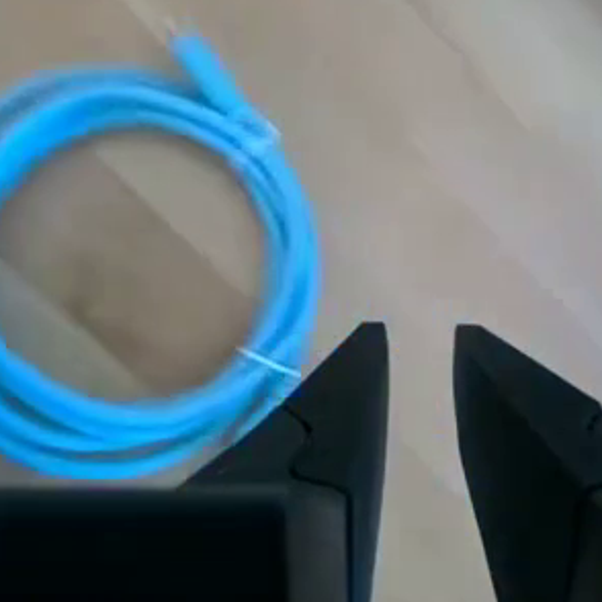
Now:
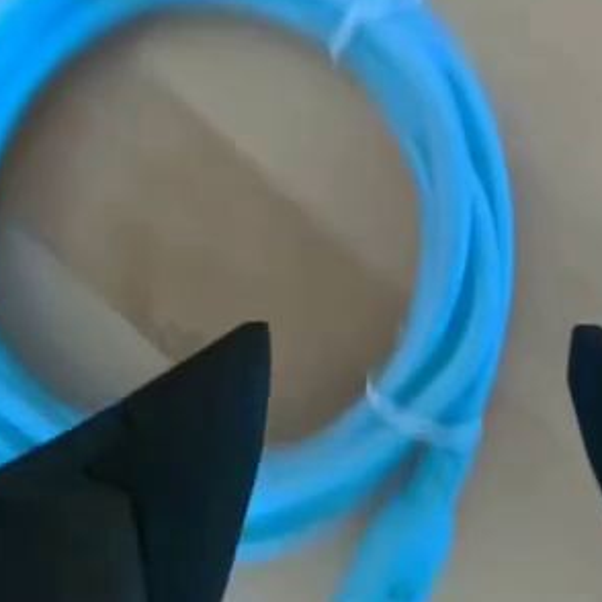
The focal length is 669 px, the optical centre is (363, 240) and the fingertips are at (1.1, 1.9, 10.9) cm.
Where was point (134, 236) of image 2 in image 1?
[79, 262]
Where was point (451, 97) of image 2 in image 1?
[298, 195]
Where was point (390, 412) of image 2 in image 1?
[260, 360]
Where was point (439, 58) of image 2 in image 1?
[291, 175]
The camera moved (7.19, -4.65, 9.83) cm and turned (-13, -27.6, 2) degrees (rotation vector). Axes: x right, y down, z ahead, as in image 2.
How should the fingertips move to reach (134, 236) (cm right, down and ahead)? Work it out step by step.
Match in image 1: (79, 262)
Lens distortion: small
Without the rotation = (79, 262) rotated by (13, 27.6, -2) degrees = (415, 114)
Parallax in x = 415 - 134 = 281 px
Pixels from centre = 415 - 363 = 52 px
Depth = (focal length × move right - pixels from centre × move ahead) / parallax = (669 × 7.19 - 52 × 9.83) / 281 = (4810.11 - 511.16) / 281 = 4298.95 / 281 = 15.3 cm
Right of the camera = (x - centre x) × depth / focal length = (134 - 363) × 15.3 / 669 = -5.2 cm
Down from the camera = (y - centre y) × depth / focal length = (236 - 240) × 15.3 / 669 = -0.1 cm
Offset = (right, down, depth) - fingertips = (-5.2, -0.1, 15.3) - (1.1, 1.9, 10.9) = (-6.3, -2.0, 4.4) cm
Between the fingers? no
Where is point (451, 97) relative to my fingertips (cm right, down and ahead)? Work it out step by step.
Match in image 1: (298, 195)
Lens distortion: small
Without the rotation = (298, 195) rotated by (13, 27.6, -2) degrees = (635, 21)
Parallax in x = 635 - 451 = 184 px
Pixels from centre = 635 - 363 = 272 px
Depth = (focal length × move right - pixels from centre × move ahead) / parallax = (669 × 7.19 - 272 × 9.83) / 184 = (4810.11 - 2673.76) / 184 = 2136.35 / 184 = 11.6 cm
Right of the camera = (x - centre x) × depth / focal length = (451 - 363) × 11.6 / 669 = 1.5 cm
Down from the camera = (y - centre y) × depth / focal length = (97 - 240) × 11.6 / 669 = -2.5 cm
Offset = (right, down, depth) - fingertips = (1.5, -2.5, 11.6) - (1.1, 1.9, 10.9) = (0.4, -4.4, 0.7) cm
Between the fingers? no
